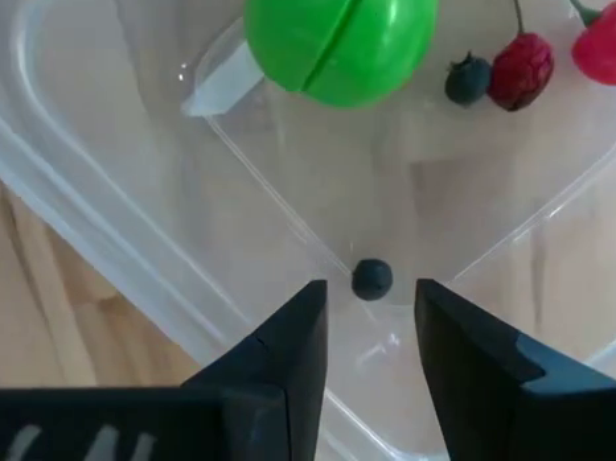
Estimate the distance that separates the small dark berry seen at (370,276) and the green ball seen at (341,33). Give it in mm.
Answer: 88
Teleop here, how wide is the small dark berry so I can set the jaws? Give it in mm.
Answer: 15
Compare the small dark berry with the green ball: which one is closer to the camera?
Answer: green ball
